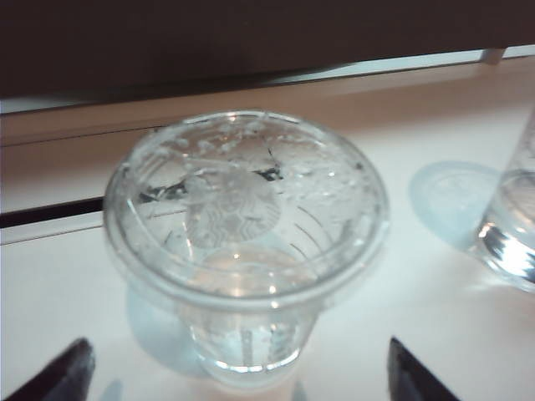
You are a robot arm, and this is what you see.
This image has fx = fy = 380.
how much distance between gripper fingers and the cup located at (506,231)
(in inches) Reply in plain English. Something like 7.7 inches.
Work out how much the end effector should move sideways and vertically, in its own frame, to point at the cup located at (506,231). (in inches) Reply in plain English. Shift 5.7 inches to the right and 1.8 inches down.
